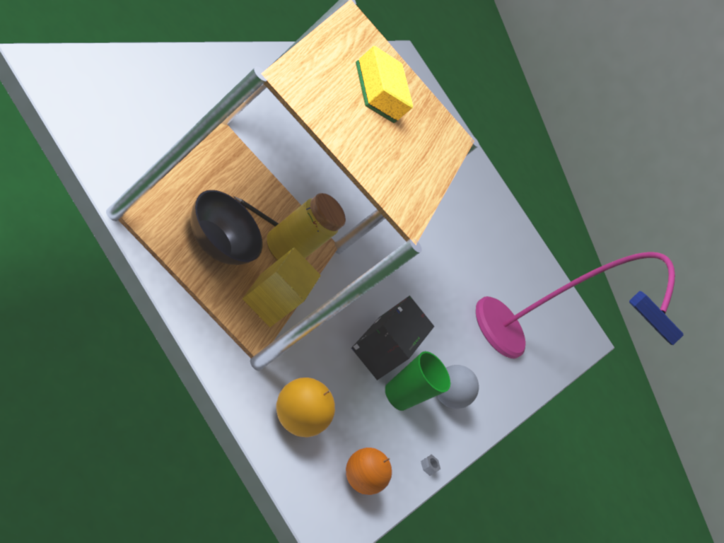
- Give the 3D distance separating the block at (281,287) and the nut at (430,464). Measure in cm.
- 36 cm
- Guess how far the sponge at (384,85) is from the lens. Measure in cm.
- 142 cm
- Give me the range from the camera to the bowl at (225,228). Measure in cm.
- 157 cm
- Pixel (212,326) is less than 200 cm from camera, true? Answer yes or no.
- Yes
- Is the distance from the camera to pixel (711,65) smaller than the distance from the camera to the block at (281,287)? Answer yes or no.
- No
